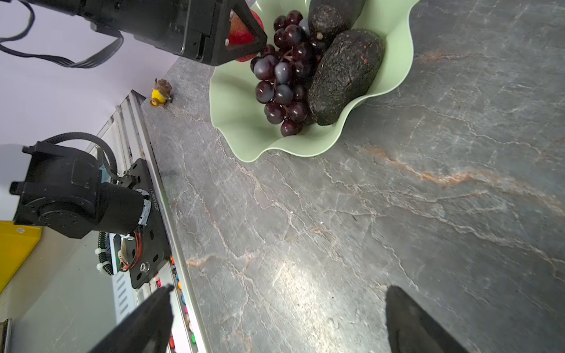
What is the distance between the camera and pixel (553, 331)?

5.9 inches

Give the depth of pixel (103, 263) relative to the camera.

15.7 inches

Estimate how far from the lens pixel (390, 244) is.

8.1 inches

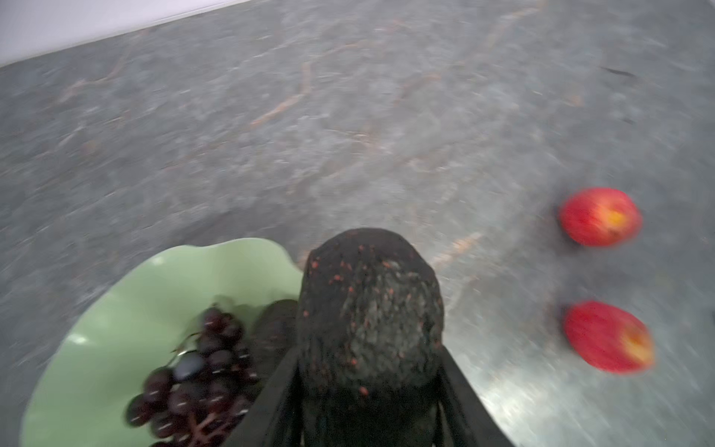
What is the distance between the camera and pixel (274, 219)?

10.6 inches

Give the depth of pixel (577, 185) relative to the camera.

11.3 inches

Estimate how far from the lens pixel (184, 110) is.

12.0 inches

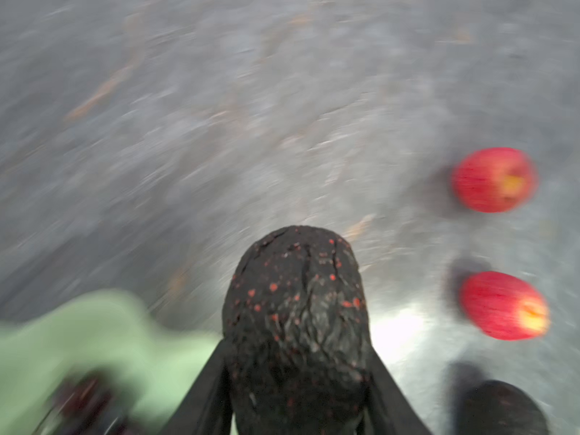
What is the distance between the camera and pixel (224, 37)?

9.3 inches

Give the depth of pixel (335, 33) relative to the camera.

9.9 inches

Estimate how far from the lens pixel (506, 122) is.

10.4 inches

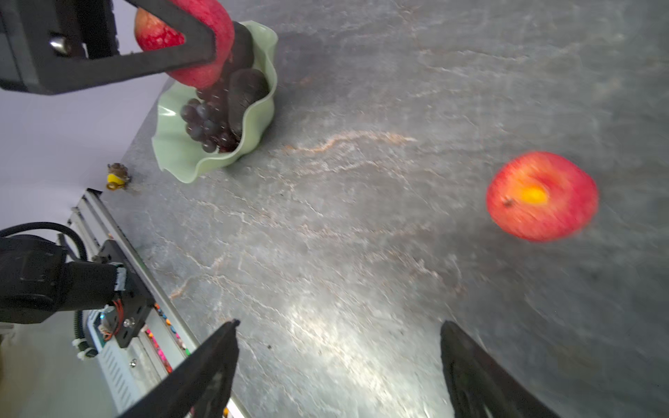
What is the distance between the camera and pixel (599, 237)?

6.3 inches

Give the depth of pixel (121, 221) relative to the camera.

17.6 inches

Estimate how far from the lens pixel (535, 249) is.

6.8 inches

